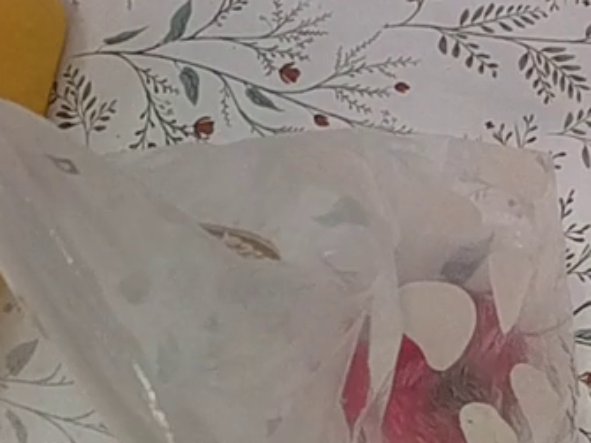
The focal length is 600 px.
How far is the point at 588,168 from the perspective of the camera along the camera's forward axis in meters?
0.275

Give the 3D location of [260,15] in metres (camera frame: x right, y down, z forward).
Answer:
(-0.018, -0.113, 0.316)

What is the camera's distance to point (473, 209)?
26.8cm

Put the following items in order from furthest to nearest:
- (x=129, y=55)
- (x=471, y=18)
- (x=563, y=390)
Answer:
(x=129, y=55)
(x=471, y=18)
(x=563, y=390)

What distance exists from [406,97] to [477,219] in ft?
0.238

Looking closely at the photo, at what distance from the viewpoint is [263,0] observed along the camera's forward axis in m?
0.317

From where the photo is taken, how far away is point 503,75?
0.947 feet

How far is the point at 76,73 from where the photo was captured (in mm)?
333

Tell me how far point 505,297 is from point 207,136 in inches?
6.66

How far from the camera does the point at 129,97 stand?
32.4 cm

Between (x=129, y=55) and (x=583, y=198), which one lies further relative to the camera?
(x=129, y=55)

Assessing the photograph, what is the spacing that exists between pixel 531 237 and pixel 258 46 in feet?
0.558

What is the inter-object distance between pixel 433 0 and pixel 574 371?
0.199 metres

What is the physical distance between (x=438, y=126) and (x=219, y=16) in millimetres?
133

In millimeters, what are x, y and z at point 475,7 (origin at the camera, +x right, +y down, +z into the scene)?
(96, -112, 296)

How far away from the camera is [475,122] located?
28.8cm

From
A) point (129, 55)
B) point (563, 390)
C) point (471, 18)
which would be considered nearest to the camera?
point (563, 390)

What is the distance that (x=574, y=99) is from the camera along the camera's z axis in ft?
0.921

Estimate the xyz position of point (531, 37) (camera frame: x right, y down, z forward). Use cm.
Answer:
(12.4, -9.5, 28.8)

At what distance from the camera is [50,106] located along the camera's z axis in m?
0.333

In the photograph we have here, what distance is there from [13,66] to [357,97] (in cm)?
17.4

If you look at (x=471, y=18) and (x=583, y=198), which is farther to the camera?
(x=471, y=18)
